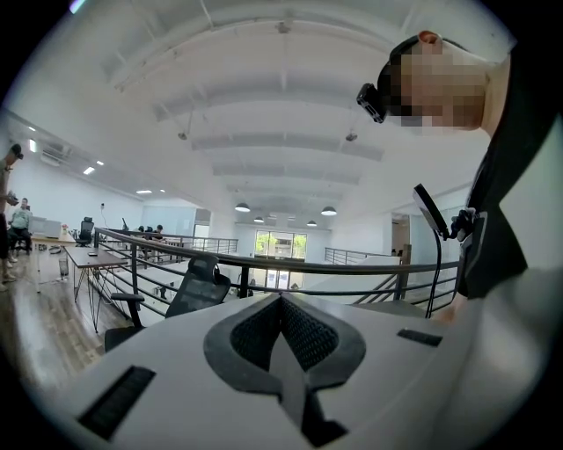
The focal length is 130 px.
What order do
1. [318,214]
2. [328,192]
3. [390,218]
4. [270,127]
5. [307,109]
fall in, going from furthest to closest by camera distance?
[318,214] → [328,192] → [390,218] → [270,127] → [307,109]

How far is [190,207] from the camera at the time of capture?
16.424 ft

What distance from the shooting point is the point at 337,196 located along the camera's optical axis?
5.973 m

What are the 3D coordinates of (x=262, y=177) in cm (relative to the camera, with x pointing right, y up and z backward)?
(-72.4, 197.7, -513.2)

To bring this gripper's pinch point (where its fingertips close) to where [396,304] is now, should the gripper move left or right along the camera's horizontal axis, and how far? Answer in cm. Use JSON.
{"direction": "right", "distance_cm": 97.1}

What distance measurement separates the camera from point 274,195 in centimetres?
652.0

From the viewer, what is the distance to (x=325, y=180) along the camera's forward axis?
15.127 ft

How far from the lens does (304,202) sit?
6870 millimetres

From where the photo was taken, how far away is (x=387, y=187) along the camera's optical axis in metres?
2.994

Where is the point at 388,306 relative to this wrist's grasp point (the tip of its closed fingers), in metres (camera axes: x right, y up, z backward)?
(0.859, -0.585, -0.700)

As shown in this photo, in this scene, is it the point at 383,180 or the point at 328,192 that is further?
the point at 328,192

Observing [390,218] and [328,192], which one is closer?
[390,218]

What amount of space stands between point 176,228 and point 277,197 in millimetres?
4971

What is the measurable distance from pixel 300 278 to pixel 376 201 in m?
7.055

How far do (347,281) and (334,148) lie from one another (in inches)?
128.97

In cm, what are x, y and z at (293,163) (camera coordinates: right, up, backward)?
(42.4, 212.6, -420.9)

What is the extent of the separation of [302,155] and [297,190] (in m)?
2.332

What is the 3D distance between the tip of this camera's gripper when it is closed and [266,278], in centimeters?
895.8

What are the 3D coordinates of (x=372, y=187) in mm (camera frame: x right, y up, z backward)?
(2905, 1258, -3656)

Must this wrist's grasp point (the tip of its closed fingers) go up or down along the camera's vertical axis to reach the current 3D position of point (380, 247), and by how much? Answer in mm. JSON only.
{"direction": "down", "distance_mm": 573}

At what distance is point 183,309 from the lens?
73.2 cm

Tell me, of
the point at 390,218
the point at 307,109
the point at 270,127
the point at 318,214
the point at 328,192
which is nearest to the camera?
the point at 307,109

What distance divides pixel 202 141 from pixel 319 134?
10.789 ft

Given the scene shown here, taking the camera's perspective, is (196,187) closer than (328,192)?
Yes

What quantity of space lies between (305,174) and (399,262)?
3943 millimetres

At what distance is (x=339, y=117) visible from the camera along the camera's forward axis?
7.132ft

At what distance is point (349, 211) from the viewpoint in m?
5.124
